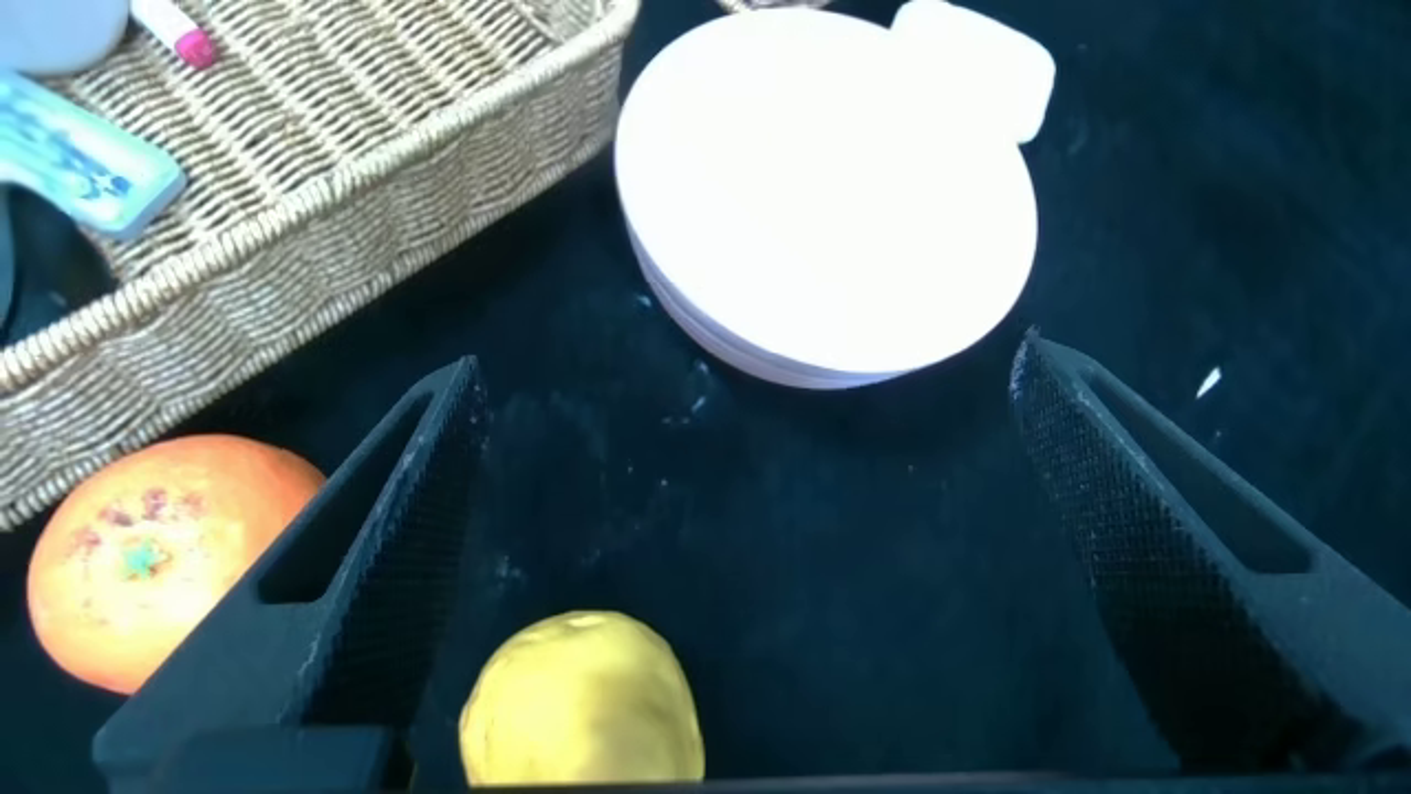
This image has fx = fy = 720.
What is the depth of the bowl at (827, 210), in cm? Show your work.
Real size ≈ 14.6 cm
Edge pixels: (618, 195), (1032, 195)
Size in pixels = 1032 - 618 = 414 px
Depth = focal length · real size / size in pixels = 720 · 14.6 / 414 = 25.4 cm
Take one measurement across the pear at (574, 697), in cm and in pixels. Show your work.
Real size ≈ 6.2 cm
Edge pixels: (467, 700), (690, 695)
Size in pixels = √((690 - 467)² + (700 - 695)²) = 223 px
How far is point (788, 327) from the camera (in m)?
0.223
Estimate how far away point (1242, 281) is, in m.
0.355
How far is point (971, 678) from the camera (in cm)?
25.8
